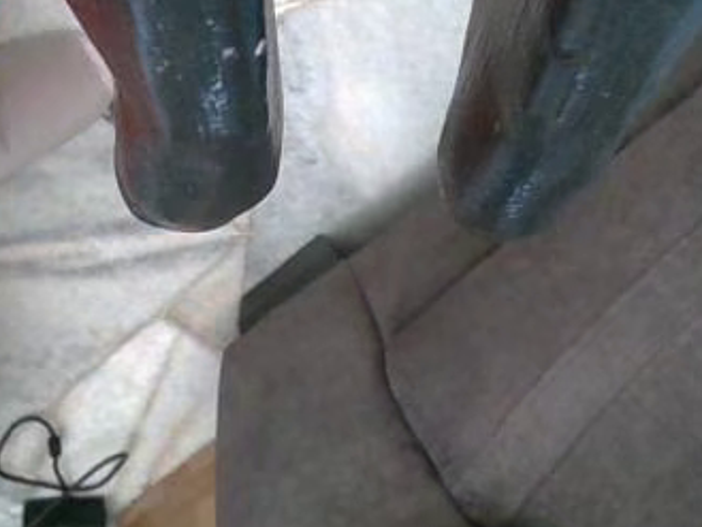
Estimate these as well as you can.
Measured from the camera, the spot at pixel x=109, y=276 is 87.8 cm away.
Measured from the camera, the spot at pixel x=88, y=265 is 86.4 cm away.
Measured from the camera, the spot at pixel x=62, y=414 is 97.5 cm away.
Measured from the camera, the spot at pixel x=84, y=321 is 90.4 cm away.
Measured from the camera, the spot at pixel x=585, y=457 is 57.6 cm away.
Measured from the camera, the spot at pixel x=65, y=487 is 104.4 cm away.
